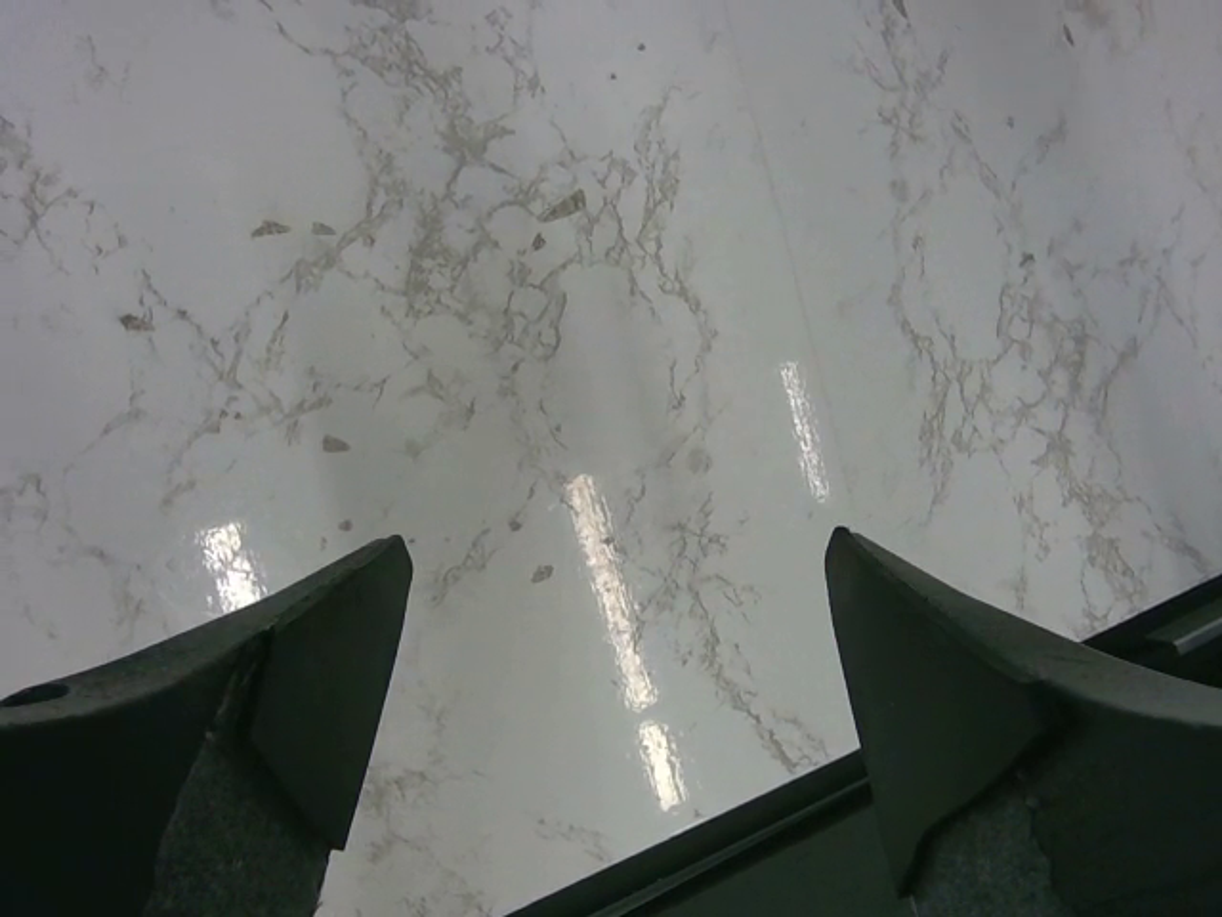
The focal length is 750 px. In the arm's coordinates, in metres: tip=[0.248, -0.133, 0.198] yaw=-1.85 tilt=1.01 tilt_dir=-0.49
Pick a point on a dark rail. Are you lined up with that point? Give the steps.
Dark rail: at (764, 841)
Where the gripper would land if lowered straight down: (480, 542)
Gap right in the image ~ 0.142 m
Gap up in the image ~ -0.148 m
Image right, in the arm's axes = (cos(yaw), sin(yaw)) = (cos(-1.85), sin(-1.85)) = (-0.276, -0.961)
Image up, in the arm's axes = (-sin(yaw), cos(yaw)) = (0.961, -0.276)
Move = gap right * image right + gap up * image up = 0.142 * (-0.276, -0.961) + (-0.148) * (0.961, -0.276) = (-0.181, -0.096) m
New position = tip + move = (0.248, -0.133) + (-0.181, -0.096) = (0.067, -0.229) m
Distance to move = sqrt((-0.181)**2 + (-0.096)**2) = 0.205 m
Lined up (within 0.02 m)? 0.205 >= 0.02, so no
